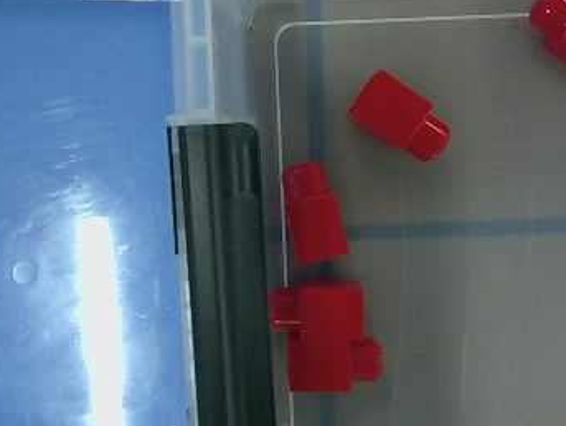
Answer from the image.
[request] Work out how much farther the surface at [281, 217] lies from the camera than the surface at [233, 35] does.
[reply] about 8.7 cm
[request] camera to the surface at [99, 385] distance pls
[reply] about 48.4 cm
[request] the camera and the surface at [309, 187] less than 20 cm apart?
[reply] no
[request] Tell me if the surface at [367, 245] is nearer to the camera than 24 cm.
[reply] no
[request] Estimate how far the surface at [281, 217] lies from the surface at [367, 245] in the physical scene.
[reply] about 5.7 cm
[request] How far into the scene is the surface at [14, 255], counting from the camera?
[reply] about 47.6 cm
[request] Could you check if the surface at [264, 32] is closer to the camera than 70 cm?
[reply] yes
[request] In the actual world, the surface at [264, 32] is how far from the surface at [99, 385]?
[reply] about 24.6 cm
